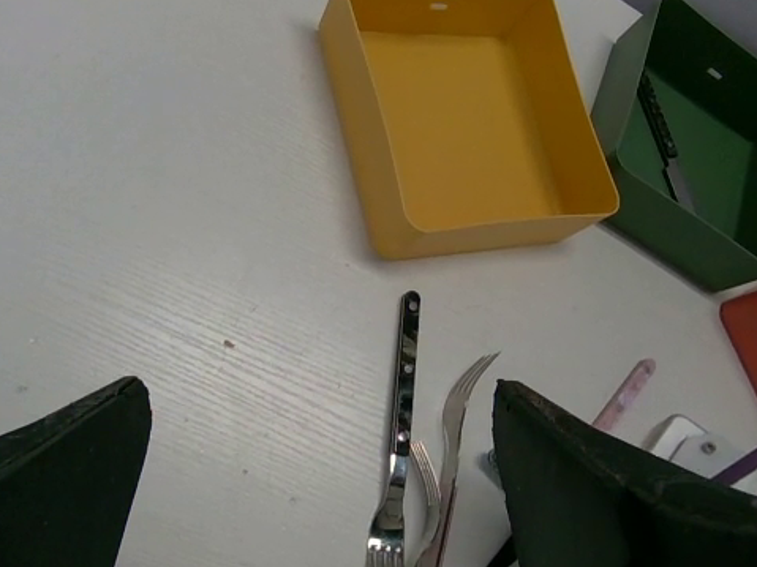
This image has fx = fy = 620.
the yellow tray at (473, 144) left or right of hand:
Right
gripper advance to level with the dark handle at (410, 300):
21.0 cm
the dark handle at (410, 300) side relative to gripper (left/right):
Right
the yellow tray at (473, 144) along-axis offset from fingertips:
34.6 cm
